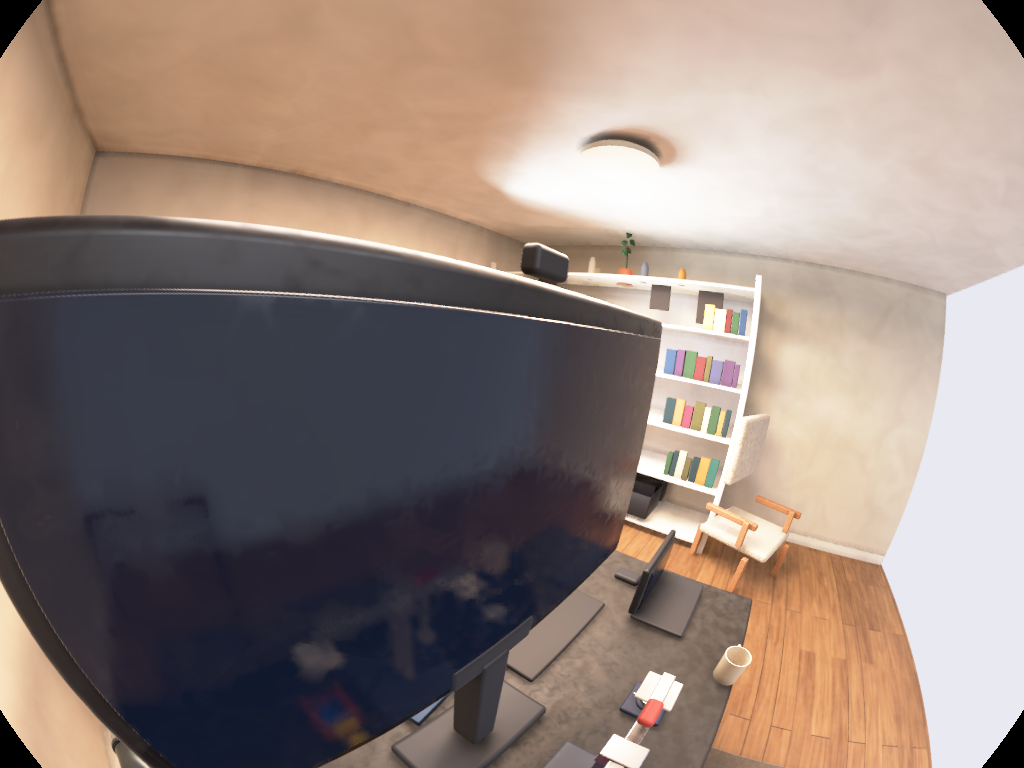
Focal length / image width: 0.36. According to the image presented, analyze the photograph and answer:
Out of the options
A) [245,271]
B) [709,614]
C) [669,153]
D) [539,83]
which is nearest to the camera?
[245,271]

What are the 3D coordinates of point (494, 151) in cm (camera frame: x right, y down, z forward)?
(-10.1, -134.1, 181.6)

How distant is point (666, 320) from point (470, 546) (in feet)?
11.030

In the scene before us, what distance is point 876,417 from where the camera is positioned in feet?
6.949

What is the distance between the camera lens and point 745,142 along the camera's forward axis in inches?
45.83

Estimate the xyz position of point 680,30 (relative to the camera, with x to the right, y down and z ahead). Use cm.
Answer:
(51.0, -107.1, 64.8)

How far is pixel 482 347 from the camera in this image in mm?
340

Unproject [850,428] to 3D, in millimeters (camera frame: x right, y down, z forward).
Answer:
(3076, 404, 2298)

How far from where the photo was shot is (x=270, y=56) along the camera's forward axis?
2.530 feet

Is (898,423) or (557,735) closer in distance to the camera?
(557,735)

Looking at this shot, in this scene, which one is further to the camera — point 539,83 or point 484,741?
point 539,83

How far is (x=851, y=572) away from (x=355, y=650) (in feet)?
12.861

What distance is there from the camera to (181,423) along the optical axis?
5.91 inches

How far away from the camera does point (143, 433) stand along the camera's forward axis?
0.427ft

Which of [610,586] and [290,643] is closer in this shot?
[290,643]

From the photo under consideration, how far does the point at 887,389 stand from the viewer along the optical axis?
2037mm

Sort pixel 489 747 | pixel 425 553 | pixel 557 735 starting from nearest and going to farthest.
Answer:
pixel 425 553 < pixel 489 747 < pixel 557 735

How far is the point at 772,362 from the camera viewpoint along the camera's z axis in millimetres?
2788

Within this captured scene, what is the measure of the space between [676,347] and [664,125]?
2312mm

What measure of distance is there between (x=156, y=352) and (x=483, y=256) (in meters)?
3.887

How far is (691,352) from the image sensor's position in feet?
8.725

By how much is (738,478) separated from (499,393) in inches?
108.19

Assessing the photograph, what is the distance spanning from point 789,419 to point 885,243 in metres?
1.815
